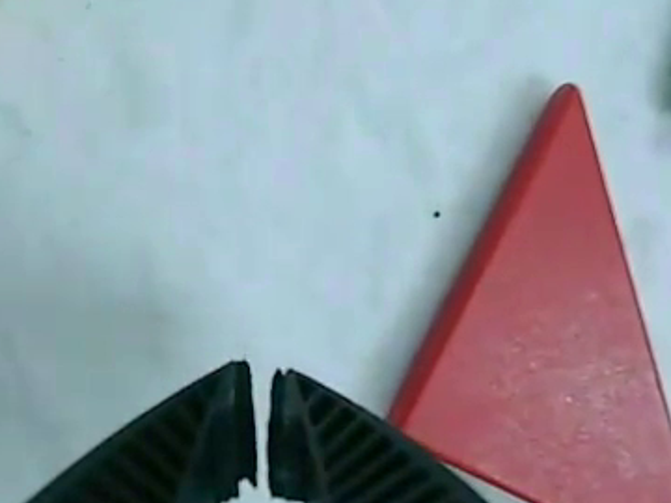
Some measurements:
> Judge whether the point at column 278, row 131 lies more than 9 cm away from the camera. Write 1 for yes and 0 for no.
1
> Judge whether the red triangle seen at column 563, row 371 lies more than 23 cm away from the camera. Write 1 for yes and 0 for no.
0
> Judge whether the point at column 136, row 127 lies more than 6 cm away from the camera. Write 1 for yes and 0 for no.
1
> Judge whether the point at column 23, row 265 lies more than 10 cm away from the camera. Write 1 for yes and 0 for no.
1
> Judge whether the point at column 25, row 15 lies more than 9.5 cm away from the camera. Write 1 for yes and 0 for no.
1
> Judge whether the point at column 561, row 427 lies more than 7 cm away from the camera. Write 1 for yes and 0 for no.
1
